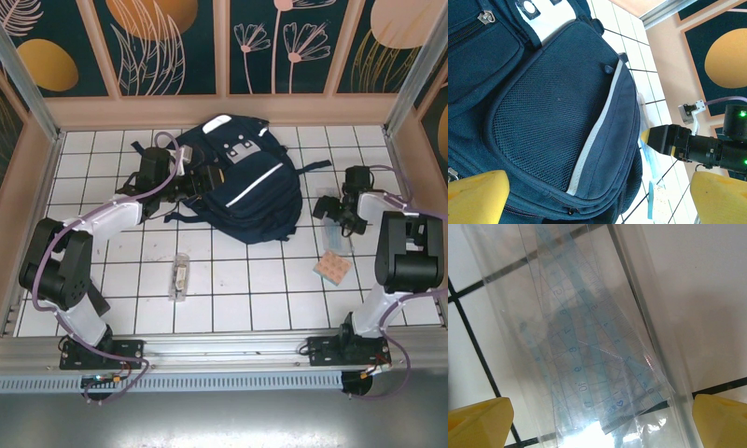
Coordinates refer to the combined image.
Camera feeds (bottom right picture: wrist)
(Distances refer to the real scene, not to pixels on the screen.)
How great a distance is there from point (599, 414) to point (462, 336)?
0.316 ft

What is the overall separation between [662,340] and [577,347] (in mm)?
45

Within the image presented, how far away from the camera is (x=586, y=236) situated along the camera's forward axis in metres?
0.094

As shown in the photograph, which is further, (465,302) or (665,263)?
(465,302)

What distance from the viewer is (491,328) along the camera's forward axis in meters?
0.110

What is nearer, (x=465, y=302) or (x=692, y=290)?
(x=692, y=290)

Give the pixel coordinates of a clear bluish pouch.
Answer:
(588,340)

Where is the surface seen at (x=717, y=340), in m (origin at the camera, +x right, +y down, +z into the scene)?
(0.060, 0.001, 0.091)

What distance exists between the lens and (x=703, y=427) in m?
0.084

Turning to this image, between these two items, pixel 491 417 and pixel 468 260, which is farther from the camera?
pixel 468 260

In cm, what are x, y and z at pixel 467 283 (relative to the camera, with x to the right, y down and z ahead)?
(-7.7, -3.2, 10.8)

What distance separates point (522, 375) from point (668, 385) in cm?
8.4

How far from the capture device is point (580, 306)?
9.9 centimetres

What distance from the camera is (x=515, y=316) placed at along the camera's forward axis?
106 millimetres

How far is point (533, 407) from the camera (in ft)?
0.367

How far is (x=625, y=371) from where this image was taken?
0.100 meters

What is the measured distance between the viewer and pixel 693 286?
0.294ft
